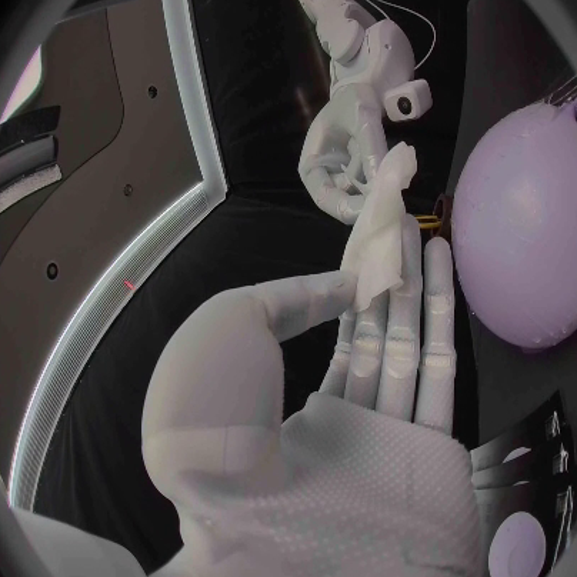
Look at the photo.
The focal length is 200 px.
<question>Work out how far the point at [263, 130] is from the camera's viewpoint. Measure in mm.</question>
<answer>Around 1191 mm.</answer>
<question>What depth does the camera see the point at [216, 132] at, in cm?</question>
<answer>Around 134.2 cm.</answer>
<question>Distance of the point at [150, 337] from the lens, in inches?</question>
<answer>Around 32.6 in.</answer>
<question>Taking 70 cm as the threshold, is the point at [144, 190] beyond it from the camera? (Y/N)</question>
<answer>Y.</answer>
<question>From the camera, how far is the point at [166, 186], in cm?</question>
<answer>Around 112.4 cm.</answer>
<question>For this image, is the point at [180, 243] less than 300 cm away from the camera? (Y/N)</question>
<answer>Y.</answer>
